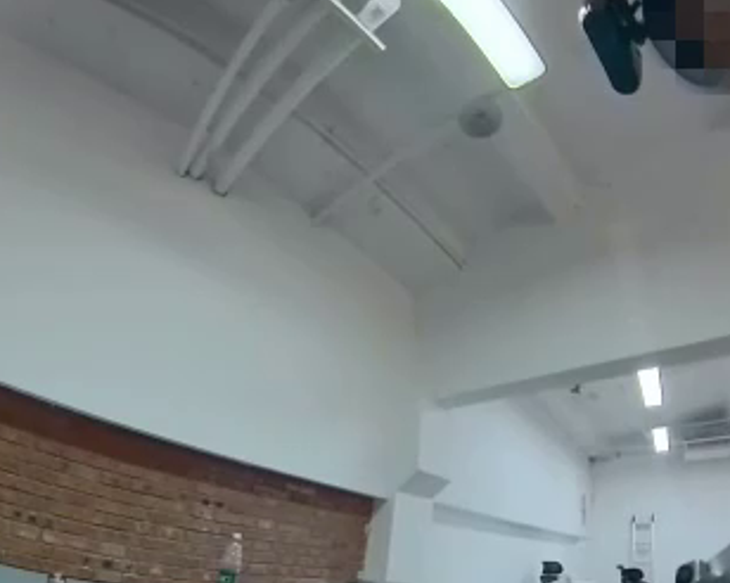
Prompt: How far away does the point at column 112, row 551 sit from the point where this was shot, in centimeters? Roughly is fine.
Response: Approximately 98 cm.

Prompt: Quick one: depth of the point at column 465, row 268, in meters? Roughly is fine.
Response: 2.76 m, roughly.

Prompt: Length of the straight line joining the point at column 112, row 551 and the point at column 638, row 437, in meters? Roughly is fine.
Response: Estimated: 6.53 m.

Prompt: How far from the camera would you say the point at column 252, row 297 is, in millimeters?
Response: 1872 mm, roughly.

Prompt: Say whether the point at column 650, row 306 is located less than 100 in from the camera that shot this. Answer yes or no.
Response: Yes

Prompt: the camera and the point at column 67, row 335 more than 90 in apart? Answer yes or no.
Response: No

